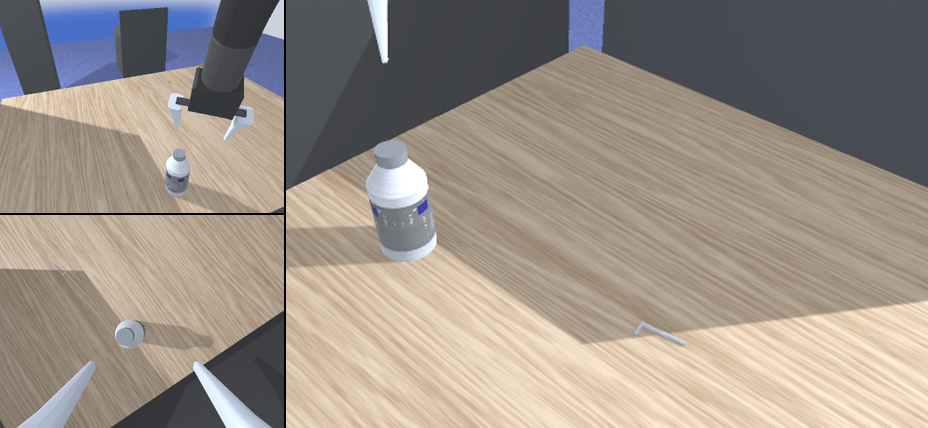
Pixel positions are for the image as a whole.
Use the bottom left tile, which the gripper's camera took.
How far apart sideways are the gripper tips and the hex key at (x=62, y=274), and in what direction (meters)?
0.240 m to the left, roughly.
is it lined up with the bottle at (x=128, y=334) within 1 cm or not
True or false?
False.
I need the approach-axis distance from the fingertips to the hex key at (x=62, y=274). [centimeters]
26.7 cm or so.
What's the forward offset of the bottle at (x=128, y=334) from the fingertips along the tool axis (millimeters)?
Approx. 83 mm.
